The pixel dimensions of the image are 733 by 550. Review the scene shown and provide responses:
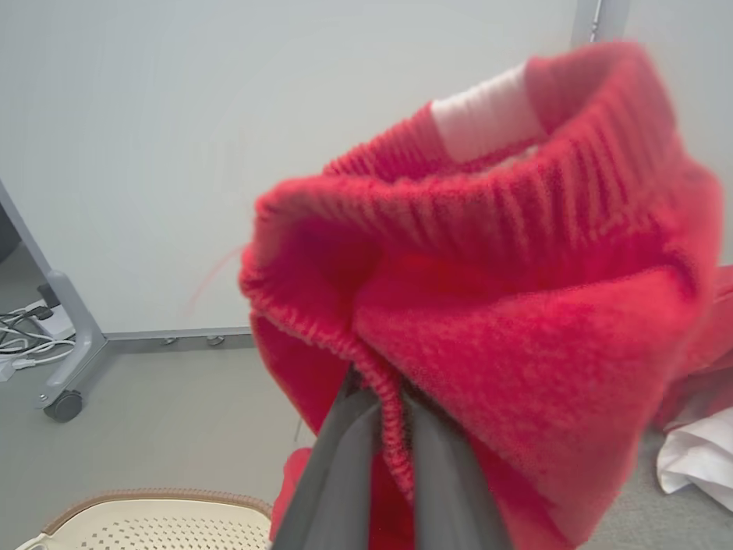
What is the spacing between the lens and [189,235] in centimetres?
73.8

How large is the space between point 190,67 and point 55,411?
0.682 m

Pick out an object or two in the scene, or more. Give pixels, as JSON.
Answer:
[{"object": "red fabric", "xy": [513, 304]}]

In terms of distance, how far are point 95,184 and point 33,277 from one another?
914 mm

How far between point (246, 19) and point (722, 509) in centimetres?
71.3

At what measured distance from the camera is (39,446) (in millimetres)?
711

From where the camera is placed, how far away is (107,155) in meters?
0.665

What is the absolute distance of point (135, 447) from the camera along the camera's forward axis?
0.696 meters

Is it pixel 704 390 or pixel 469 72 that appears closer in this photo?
pixel 704 390

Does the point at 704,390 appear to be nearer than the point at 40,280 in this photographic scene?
Yes

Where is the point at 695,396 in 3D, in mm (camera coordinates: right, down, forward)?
(200, 73, 210)

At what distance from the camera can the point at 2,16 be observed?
0.564m

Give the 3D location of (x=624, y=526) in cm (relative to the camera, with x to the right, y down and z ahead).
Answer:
(14.5, 14.1, 19.1)

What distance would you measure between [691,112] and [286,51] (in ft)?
2.117

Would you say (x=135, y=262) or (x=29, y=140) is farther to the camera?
(x=135, y=262)

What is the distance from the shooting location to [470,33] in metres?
0.560

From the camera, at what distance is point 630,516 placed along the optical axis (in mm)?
194

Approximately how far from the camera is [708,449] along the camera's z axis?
0.607ft
